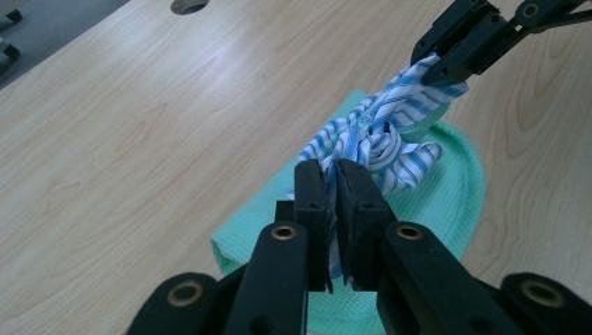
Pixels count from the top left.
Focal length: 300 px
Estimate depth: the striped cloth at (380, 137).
0.147 m
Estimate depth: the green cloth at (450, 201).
0.200 m
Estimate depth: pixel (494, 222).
0.191 m
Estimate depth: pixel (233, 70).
0.295 m
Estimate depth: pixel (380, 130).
0.154 m
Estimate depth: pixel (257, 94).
0.275 m
